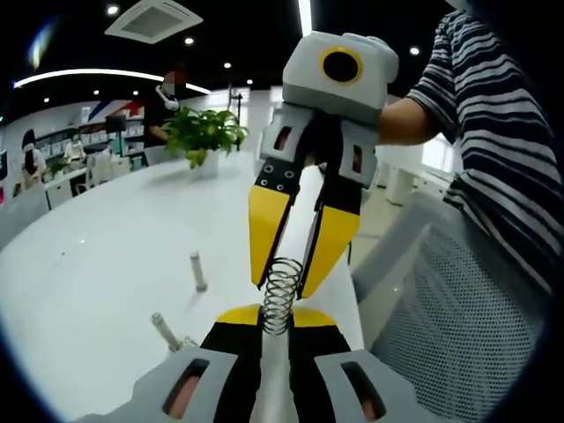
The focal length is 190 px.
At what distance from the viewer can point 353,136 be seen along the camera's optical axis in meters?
0.115

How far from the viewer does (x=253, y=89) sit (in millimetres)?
3938

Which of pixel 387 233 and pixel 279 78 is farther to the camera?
pixel 279 78

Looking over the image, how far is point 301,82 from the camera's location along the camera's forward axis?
104 millimetres

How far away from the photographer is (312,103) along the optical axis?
0.119m

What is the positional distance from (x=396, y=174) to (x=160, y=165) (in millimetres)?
3615

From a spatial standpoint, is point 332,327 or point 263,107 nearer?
point 332,327

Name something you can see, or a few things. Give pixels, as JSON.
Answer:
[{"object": "spring", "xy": [279, 288]}]

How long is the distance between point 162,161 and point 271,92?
3.944 m

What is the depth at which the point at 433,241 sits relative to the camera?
17.8cm

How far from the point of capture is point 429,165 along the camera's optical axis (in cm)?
278.4

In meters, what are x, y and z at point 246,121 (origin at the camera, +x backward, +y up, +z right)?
(-4.261, 2.485, -0.847)

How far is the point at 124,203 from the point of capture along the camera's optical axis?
47.2 cm

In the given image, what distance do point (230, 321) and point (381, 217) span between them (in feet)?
9.523

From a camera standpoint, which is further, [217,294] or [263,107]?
[263,107]

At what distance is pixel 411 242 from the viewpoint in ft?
0.674

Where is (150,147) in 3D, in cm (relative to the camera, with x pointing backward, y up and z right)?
(-107.5, 52.8, -96.3)

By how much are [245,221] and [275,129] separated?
1.025 ft
